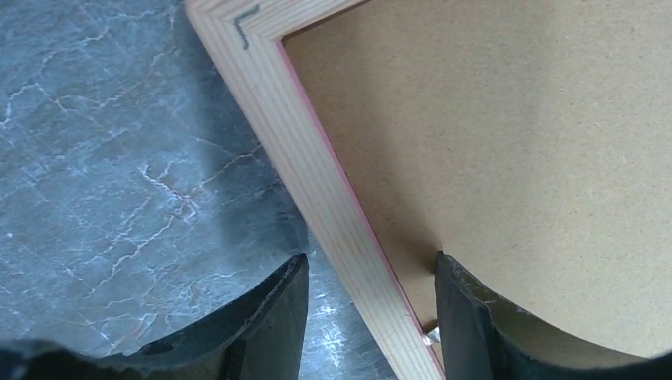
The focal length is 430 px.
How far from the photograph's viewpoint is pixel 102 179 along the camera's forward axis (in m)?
0.14

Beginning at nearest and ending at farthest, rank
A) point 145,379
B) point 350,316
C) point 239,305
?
1. point 145,379
2. point 239,305
3. point 350,316

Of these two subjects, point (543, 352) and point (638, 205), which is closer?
point (543, 352)

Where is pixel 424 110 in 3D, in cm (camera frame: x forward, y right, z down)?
(13.2, 2.7, -2.4)

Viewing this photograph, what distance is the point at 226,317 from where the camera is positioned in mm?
93

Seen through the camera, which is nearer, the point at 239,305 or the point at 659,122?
the point at 239,305

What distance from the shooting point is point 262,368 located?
0.09 metres

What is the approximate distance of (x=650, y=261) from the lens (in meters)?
0.17

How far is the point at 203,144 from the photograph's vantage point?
0.14m

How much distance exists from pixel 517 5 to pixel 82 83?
123 mm

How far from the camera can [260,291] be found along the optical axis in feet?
0.36

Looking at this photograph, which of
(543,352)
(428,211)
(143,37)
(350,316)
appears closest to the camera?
(543,352)

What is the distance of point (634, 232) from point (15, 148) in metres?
0.21

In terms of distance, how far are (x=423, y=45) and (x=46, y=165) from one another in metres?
0.12

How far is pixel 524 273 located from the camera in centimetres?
16.4

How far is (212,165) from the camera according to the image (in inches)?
5.47

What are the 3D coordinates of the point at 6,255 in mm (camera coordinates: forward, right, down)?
(151, -108, 22)

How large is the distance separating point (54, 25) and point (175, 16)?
30 millimetres

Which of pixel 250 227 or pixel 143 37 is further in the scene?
pixel 250 227

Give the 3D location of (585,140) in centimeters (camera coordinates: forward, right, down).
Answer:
(13.9, 8.4, -1.7)

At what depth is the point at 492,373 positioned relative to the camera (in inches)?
2.81

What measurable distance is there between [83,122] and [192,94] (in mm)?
33

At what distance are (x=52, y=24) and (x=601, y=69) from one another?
0.15m
